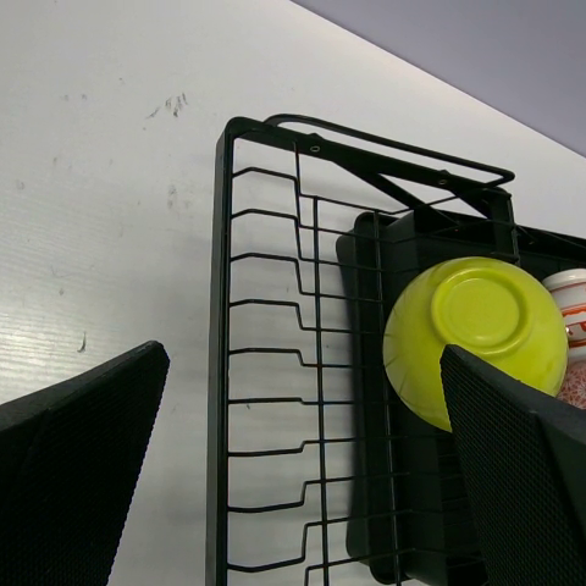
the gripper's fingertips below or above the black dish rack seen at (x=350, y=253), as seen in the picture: below
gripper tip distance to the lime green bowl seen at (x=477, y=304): 5.7 in
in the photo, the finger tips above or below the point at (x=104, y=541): above
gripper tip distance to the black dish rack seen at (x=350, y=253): 11.4 in
